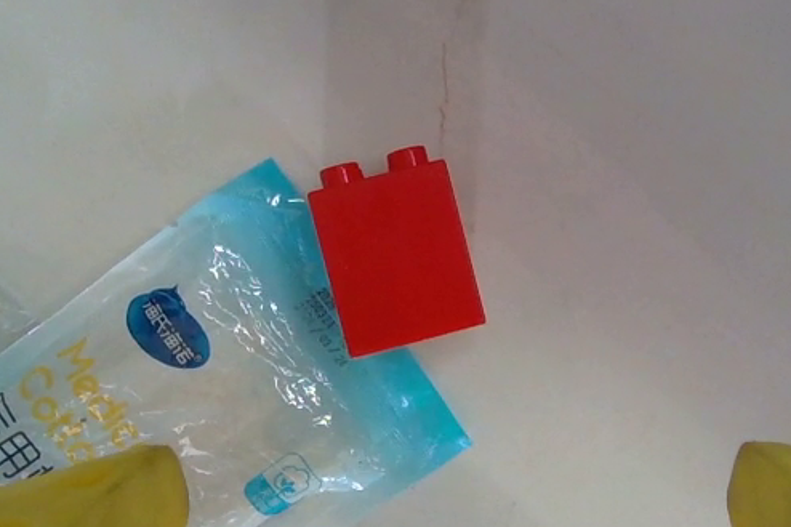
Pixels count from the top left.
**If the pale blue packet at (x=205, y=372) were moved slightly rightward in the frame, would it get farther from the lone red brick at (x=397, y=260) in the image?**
no

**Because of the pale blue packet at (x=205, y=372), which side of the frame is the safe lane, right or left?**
right

